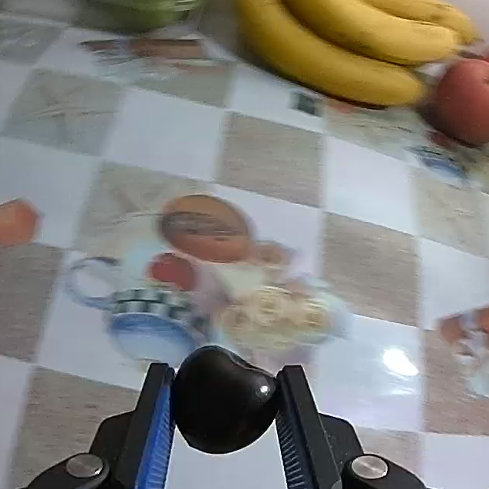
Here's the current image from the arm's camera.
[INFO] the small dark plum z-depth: 0.107 m
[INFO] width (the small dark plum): 0.026 m
